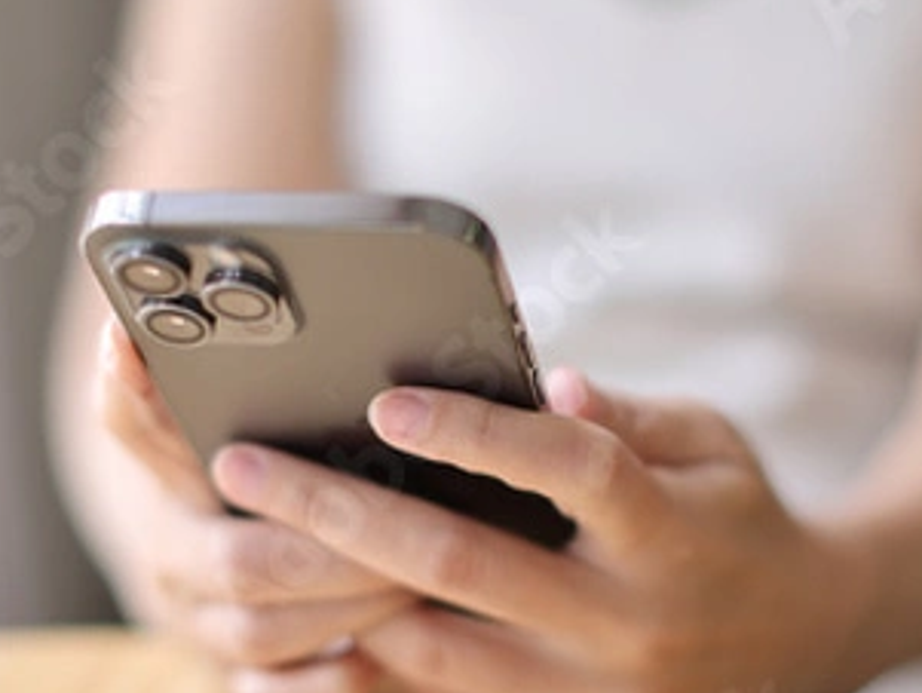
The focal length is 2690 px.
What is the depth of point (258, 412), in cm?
54.8
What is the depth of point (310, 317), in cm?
51.5
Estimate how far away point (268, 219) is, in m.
0.487
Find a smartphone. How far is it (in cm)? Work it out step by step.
Pixel: (323, 326)
Endpoints: (84, 234), (537, 406)
Size in the image = √((537 - 84)² + (406 - 234)²) = 485 px
Actual size ≈ 9.2 cm
Depth = focal length · actual size / size in the image = 2690 · 9.2 / 485 = 51.0 cm
